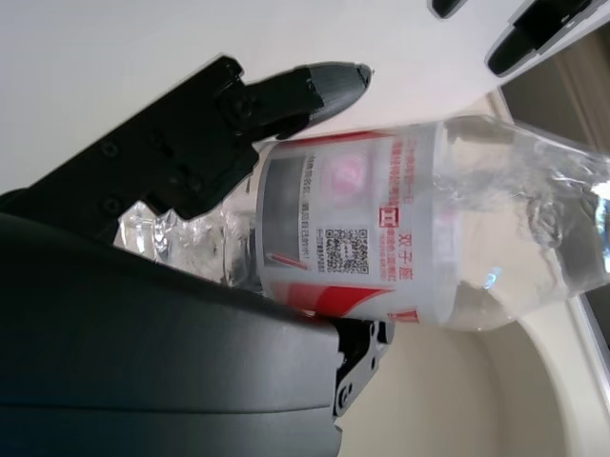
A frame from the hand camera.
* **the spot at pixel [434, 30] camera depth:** 37.1 centimetres.
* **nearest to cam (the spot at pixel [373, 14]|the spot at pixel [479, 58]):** The spot at pixel [373, 14].
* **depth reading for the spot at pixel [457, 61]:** 47.3 centimetres.
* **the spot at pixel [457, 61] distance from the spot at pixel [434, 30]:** 12.0 centimetres.
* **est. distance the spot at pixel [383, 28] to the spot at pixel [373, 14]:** 3.0 centimetres.
